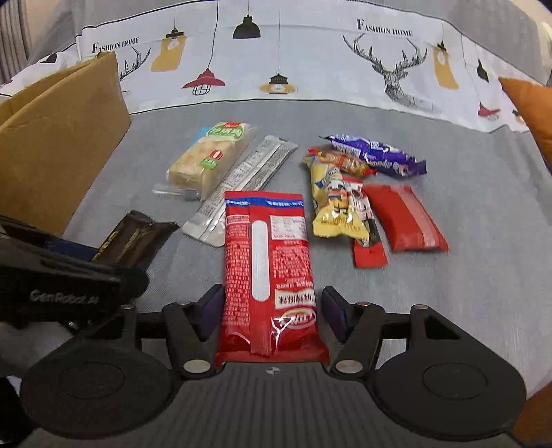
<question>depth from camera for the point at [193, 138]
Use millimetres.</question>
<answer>296 mm</answer>
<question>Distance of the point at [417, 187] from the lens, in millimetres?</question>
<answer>233 mm</answer>
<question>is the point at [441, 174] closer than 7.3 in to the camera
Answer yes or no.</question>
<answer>no</answer>
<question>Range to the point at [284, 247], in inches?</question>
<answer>6.7 in</answer>
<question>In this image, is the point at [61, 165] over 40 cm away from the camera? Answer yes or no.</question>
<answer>no</answer>
